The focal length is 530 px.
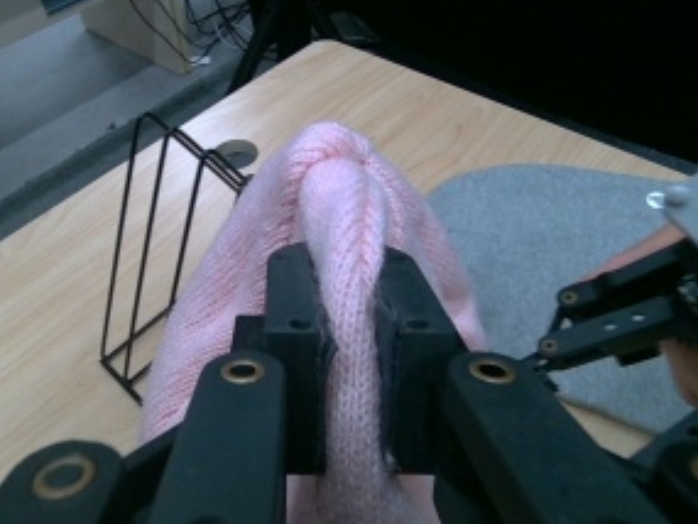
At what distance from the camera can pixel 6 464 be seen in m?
0.336

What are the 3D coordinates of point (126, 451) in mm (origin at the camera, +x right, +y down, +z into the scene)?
(-152, 130, 347)

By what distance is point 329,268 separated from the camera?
0.098 m

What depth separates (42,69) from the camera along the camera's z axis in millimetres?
1697

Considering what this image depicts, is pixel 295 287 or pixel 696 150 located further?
pixel 696 150

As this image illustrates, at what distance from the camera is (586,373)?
0.398 meters

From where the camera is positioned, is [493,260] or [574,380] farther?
[493,260]

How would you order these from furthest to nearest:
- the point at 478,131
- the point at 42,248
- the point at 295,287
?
the point at 478,131 → the point at 42,248 → the point at 295,287

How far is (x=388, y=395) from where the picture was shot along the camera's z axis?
85mm

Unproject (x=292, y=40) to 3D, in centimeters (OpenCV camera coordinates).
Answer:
(-17.2, -66.5, 157.6)

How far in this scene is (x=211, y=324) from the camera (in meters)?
0.141

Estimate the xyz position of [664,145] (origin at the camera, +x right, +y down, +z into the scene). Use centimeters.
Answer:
(74.3, -27.7, 135.8)

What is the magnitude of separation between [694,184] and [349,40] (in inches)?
68.15

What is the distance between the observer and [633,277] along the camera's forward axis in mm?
226

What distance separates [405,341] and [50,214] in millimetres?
509

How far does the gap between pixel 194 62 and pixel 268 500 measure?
1.893 meters

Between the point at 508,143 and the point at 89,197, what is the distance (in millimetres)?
431

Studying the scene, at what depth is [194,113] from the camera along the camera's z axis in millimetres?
1571

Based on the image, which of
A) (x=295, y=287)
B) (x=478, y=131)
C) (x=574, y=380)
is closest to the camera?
(x=295, y=287)

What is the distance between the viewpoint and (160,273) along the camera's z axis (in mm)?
446

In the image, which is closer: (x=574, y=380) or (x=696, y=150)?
(x=574, y=380)

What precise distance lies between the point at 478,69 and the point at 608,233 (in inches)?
45.68

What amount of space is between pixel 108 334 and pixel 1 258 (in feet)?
0.480
